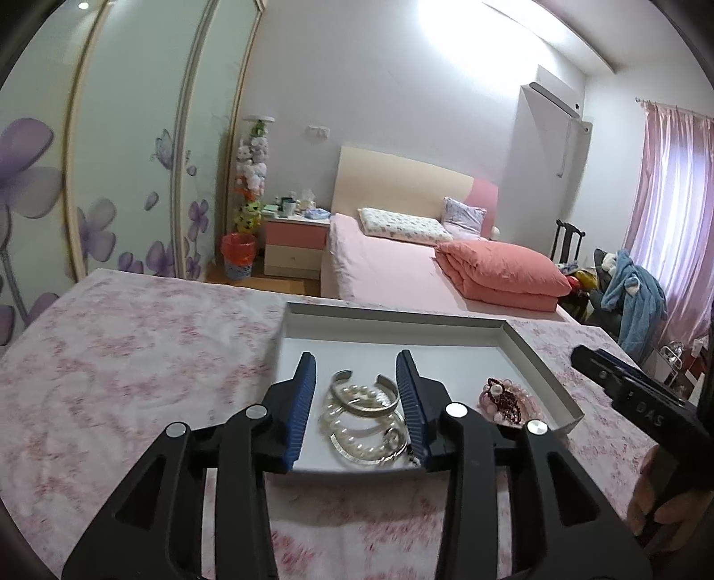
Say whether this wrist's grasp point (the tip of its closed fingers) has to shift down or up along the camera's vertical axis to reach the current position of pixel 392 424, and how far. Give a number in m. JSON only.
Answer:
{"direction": "down", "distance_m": 0.084}

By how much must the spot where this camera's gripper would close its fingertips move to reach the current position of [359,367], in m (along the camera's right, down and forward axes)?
(0.004, 0.050, 0.160)

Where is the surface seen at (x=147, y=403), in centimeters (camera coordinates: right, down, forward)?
(-18.7, 10.3, 17.8)

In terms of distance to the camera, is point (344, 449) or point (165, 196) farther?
point (165, 196)

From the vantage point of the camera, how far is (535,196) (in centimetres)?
232.9

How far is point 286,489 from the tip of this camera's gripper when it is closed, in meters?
0.122

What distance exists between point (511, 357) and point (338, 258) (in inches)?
46.62

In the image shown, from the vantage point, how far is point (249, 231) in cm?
194.4

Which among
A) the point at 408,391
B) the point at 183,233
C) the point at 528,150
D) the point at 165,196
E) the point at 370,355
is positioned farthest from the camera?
the point at 528,150

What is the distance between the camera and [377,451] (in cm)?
19.5

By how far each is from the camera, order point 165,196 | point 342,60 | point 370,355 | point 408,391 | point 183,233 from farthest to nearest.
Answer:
1. point 342,60
2. point 183,233
3. point 165,196
4. point 370,355
5. point 408,391

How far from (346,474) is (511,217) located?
2874 millimetres

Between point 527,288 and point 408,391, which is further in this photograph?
point 527,288

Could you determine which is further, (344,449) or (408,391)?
(344,449)

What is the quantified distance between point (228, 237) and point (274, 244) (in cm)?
35.8

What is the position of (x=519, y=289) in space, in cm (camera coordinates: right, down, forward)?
(81.2, -0.3, 120.1)

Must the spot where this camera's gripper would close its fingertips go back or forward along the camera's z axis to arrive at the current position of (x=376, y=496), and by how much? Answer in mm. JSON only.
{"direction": "forward", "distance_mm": 31}

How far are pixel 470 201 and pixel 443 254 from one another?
3.229ft

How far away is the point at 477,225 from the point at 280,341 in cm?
230.3

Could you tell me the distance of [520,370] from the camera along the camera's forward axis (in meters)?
0.323

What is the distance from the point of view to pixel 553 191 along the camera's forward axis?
2.320 meters

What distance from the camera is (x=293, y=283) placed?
78.21 inches

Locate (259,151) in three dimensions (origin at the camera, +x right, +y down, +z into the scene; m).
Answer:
(-0.691, -0.995, 1.717)

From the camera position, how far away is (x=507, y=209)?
2.364 m

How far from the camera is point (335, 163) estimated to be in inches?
79.80

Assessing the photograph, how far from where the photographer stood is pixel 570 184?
2.277 meters

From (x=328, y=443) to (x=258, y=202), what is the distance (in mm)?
2027
